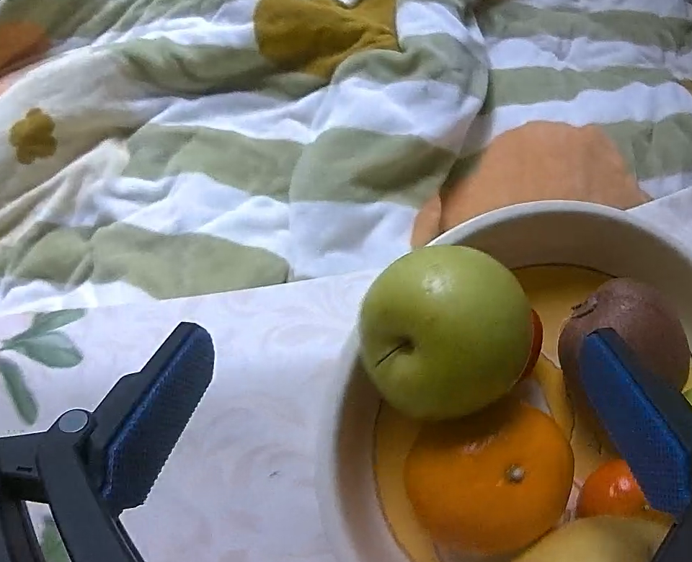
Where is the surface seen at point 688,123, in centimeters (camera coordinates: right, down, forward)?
(38.8, -16.4, 36.9)

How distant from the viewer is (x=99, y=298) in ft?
1.233

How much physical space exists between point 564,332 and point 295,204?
0.272 metres

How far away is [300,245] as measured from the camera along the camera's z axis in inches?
14.60

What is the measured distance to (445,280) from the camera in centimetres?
12.0

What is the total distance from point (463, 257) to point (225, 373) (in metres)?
0.117

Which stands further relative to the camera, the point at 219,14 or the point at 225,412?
the point at 219,14

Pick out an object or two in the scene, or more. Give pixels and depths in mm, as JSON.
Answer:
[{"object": "kiwi", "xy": [640, 324], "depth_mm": 139}, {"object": "green apple", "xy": [445, 331], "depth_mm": 117}, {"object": "white bowl", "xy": [344, 483], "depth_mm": 144}]

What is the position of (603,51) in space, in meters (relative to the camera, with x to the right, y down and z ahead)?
(0.358, -0.311, 0.481)

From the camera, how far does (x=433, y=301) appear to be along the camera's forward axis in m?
0.118

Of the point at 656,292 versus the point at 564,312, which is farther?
the point at 564,312

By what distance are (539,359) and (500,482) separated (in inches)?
2.96

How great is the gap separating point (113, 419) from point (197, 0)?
1.856ft

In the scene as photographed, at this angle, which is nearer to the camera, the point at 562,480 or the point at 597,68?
the point at 562,480

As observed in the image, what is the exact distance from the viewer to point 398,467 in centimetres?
16.4

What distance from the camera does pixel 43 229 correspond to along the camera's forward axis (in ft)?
1.354

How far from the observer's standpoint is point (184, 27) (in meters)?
0.455

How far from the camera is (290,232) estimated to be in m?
0.381
